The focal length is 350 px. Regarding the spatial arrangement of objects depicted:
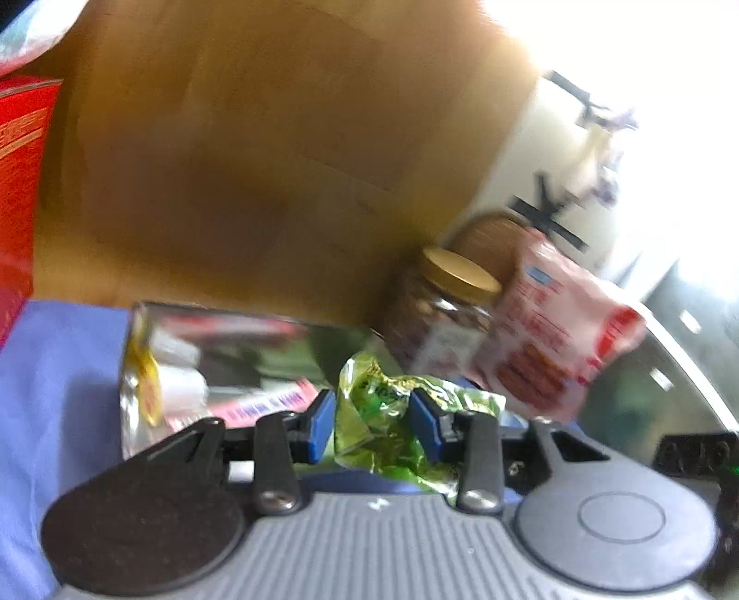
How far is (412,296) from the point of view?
13.77 inches

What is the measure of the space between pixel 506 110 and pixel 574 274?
23.0 cm

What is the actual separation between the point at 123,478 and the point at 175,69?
0.886 feet

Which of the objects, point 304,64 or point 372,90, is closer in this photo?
point 304,64

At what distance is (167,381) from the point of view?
0.643ft

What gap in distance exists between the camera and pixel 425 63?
0.760 feet

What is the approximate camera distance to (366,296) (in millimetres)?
402

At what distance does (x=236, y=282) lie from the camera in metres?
0.327

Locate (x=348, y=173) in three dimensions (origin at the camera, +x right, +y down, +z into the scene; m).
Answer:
(-0.027, -0.129, 0.290)

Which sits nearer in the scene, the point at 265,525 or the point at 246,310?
the point at 265,525

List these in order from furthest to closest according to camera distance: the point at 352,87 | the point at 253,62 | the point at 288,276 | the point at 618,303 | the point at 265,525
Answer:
the point at 618,303 → the point at 288,276 → the point at 352,87 → the point at 253,62 → the point at 265,525

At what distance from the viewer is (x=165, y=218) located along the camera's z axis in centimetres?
25.2

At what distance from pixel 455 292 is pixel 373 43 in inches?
9.50

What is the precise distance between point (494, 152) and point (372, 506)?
353 mm

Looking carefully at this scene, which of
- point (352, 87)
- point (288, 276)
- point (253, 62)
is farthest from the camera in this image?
point (288, 276)

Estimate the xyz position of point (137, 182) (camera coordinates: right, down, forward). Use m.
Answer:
(-0.202, -0.113, 0.220)

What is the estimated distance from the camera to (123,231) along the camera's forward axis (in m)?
0.239

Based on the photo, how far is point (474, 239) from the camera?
39.7cm

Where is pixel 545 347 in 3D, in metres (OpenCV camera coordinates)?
(0.219, 0.039, 0.415)

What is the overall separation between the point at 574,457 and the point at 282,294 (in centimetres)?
33.1

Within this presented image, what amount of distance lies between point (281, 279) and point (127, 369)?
210 millimetres

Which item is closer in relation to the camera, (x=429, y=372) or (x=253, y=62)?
(x=253, y=62)

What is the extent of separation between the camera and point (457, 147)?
300mm
